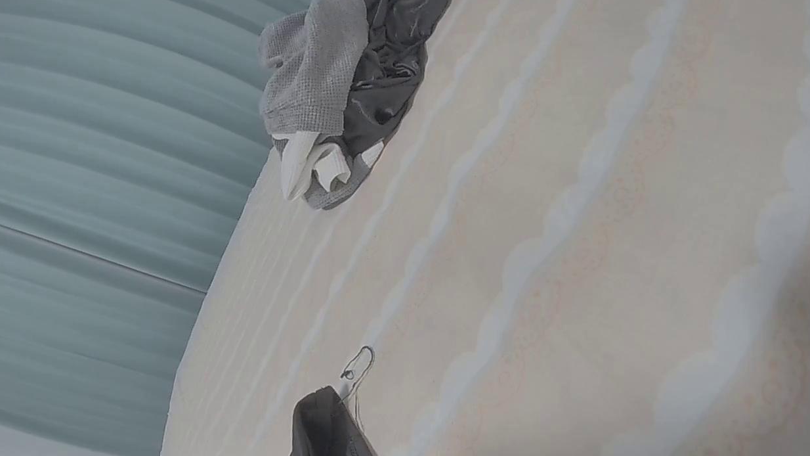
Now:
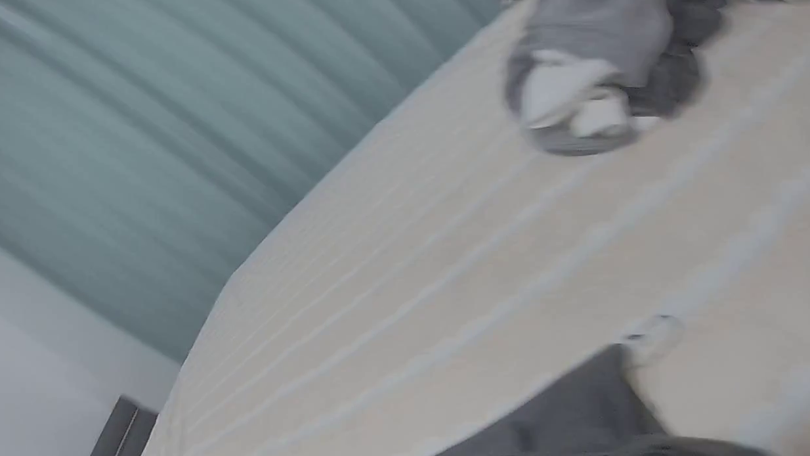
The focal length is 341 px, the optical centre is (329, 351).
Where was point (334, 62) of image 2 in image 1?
[199, 149]
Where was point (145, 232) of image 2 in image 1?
[90, 355]
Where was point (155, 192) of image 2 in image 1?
[86, 316]
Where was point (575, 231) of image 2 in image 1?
[327, 285]
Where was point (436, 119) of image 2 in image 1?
[276, 186]
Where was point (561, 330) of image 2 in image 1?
[318, 379]
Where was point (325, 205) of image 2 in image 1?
[222, 287]
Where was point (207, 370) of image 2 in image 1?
out of view
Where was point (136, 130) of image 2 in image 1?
[50, 266]
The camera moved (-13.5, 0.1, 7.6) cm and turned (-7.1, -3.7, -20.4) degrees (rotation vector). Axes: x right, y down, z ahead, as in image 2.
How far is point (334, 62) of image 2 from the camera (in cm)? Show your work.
In image 1: (199, 149)
Lens distortion: too large to triangulate
Estimated depth ≈ 109.8 cm
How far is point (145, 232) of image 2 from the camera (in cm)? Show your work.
In image 1: (90, 355)
Lens distortion: too large to triangulate
Estimated depth ≈ 173.5 cm
